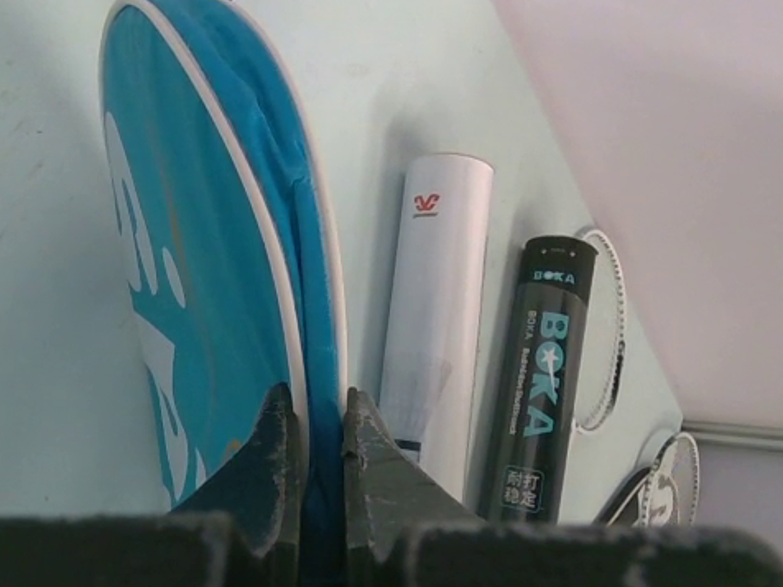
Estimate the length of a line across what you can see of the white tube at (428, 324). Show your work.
Physical size ≈ 6.2 cm
Edges: (389, 321), (478, 329)
Size in pixels = √((478 - 389)² + (329 - 321)²) = 89 px
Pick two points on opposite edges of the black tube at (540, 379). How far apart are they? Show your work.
Physical size ≈ 6.1 cm
Edges: (504, 374), (574, 385)
Size in pixels = √((574 - 504)² + (385 - 374)²) = 71 px
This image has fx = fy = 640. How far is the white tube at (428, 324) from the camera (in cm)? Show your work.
Distance = focal length × physical size / size in pixels = 640 × 6.2 / 89 = 44.6 cm
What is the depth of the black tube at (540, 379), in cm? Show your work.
Distance = focal length × physical size / size in pixels = 640 × 6.1 / 71 = 55.0 cm
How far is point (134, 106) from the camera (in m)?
0.19
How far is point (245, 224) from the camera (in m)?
0.14
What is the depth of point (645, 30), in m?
0.56
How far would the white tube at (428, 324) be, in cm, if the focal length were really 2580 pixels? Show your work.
Distance = focal length × physical size / size in pixels = 2580 × 6.2 / 89 = 179.7 cm
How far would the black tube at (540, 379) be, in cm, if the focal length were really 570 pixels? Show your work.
Distance = focal length × physical size / size in pixels = 570 × 6.1 / 71 = 49.0 cm
